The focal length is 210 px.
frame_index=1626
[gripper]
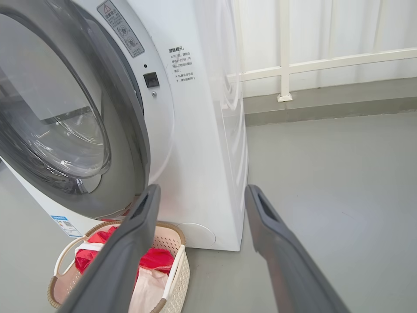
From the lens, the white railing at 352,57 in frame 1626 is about 1193 mm away.
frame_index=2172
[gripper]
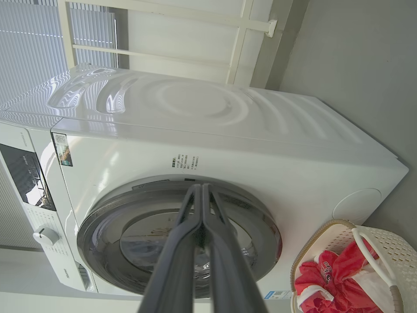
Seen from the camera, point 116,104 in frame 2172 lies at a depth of 500 mm.
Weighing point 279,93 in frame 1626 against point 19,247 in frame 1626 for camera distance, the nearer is point 19,247 in frame 1626.
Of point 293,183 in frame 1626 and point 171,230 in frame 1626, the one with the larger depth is point 293,183 in frame 1626.
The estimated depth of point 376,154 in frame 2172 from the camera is 474 mm.
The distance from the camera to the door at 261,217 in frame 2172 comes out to 445 mm.
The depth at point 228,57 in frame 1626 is 533 mm.
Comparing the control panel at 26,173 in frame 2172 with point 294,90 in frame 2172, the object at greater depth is point 294,90 in frame 2172.
